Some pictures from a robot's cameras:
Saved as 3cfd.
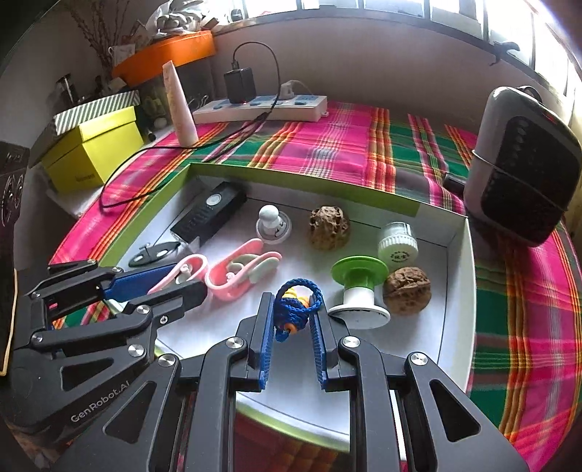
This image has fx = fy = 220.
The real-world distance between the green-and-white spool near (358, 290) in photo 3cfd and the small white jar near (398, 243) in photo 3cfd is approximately 4 cm.
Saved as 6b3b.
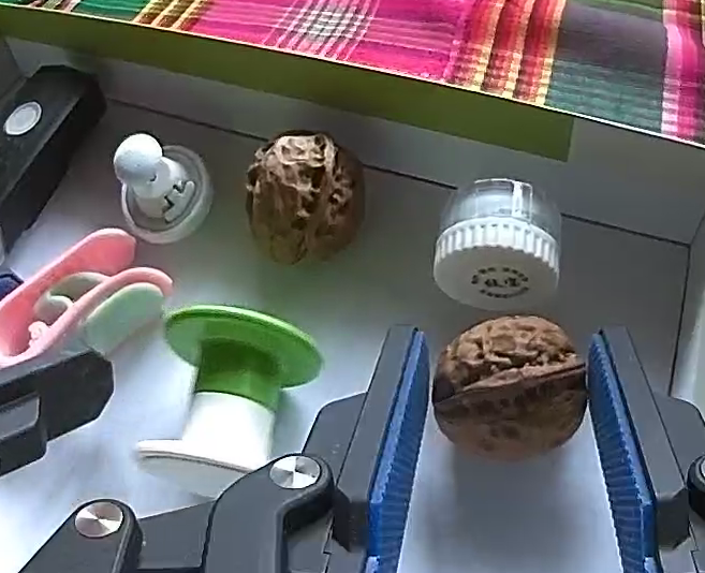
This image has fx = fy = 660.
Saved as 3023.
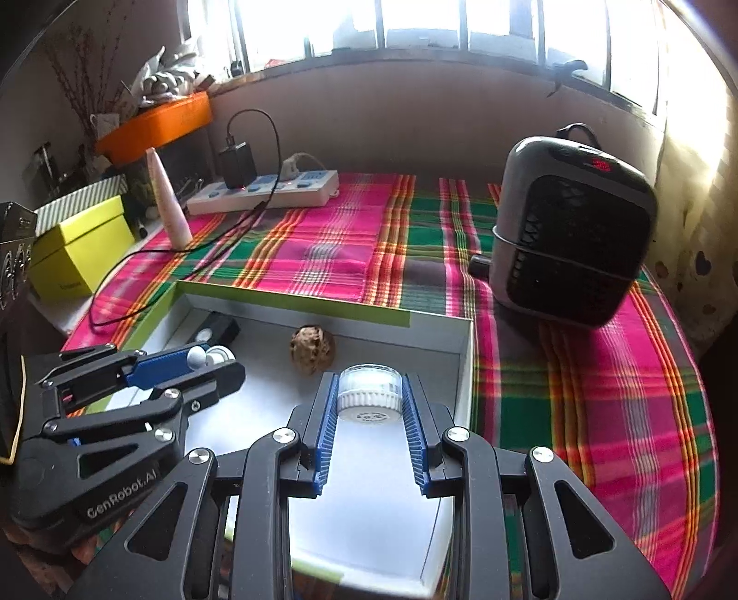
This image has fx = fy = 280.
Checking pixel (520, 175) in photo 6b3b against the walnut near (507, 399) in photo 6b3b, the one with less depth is the walnut near (507, 399) in photo 6b3b.
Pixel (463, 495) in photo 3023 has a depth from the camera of 6 cm.
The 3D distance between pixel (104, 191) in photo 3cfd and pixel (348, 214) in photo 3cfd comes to 37 cm.
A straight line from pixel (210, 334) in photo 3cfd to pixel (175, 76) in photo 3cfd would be 32 cm long.
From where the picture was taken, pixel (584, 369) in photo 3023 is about 16 cm away.
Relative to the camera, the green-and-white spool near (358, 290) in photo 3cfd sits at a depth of 11 cm.
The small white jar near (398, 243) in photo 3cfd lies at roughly 12 cm from the camera.
